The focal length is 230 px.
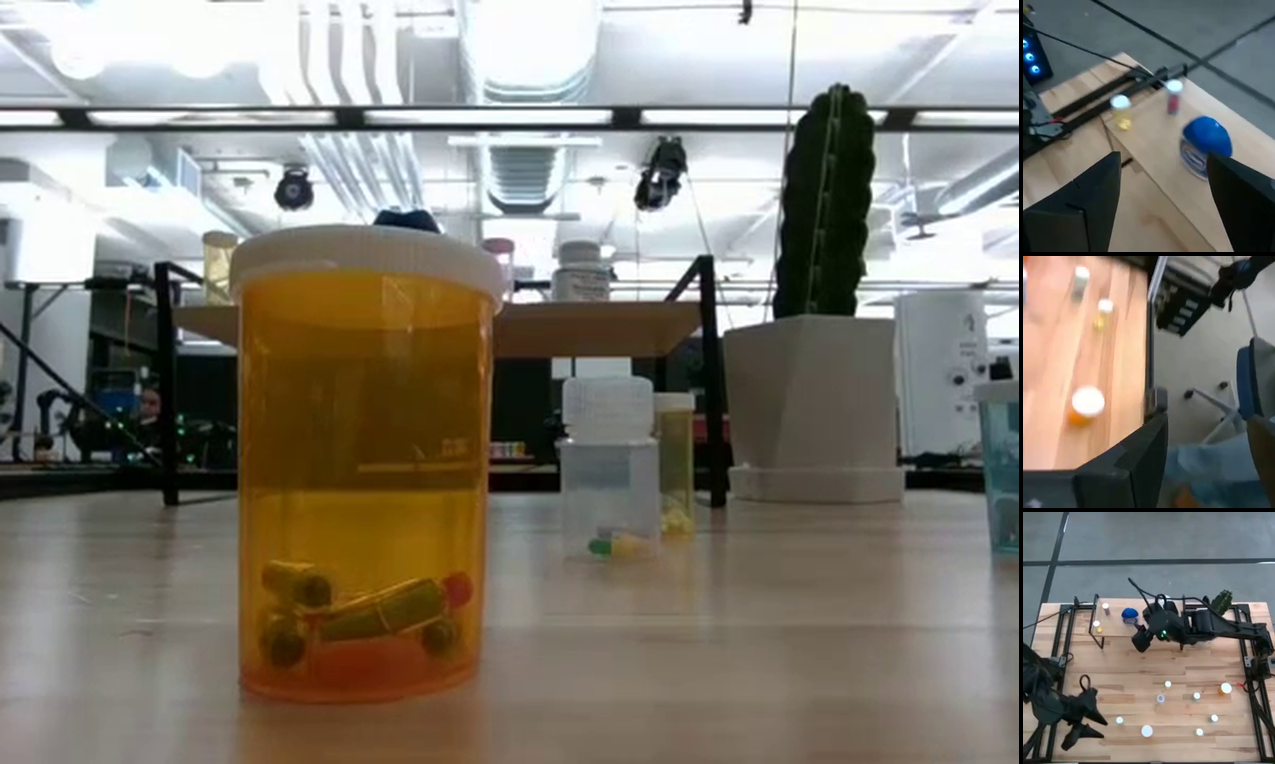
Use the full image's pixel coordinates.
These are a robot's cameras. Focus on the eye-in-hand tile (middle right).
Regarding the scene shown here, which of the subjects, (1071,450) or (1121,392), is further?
(1121,392)

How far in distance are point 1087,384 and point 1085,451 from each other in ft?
0.40

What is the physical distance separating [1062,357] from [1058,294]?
153mm

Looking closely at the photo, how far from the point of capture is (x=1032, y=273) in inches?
19.83

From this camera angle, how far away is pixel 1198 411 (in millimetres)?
1599

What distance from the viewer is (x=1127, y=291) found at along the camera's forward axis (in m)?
0.60

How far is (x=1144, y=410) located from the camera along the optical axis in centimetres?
45.3

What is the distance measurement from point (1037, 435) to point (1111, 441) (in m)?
0.11

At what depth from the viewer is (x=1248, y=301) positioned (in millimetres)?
2712

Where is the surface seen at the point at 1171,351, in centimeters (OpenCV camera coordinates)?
(18.3, -24.2, 176.9)

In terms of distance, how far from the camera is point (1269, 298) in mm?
3043

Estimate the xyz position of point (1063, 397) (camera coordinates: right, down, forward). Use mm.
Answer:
(-140, 27, 410)

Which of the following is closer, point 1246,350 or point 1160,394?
point 1160,394

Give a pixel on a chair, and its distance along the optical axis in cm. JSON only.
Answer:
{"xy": [1270, 380], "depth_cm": 113.3}

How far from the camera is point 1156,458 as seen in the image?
3.20 inches

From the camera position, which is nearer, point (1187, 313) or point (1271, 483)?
point (1271, 483)

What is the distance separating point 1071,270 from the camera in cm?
55.2

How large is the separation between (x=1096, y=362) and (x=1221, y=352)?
174.6cm
